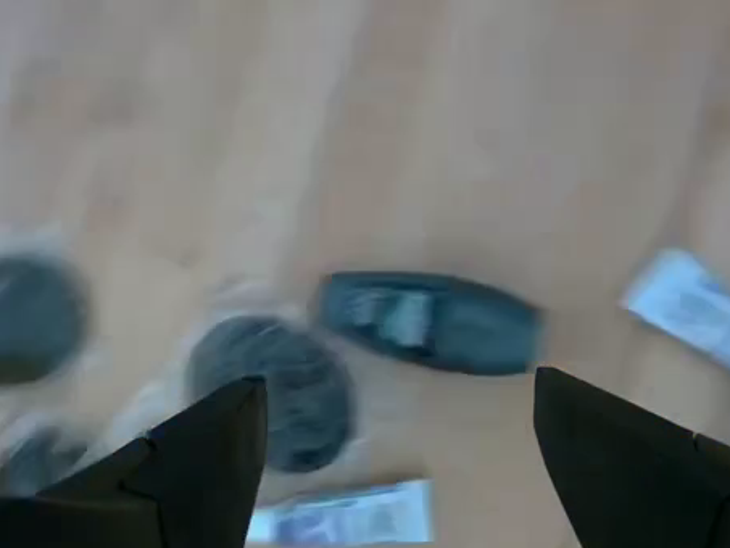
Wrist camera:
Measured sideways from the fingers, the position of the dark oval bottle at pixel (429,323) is 3 cm to the right.
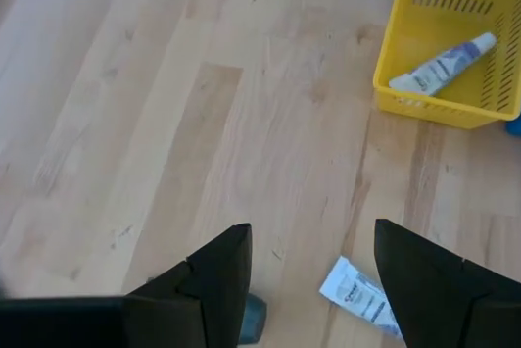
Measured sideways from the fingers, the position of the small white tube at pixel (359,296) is 5 cm to the right.
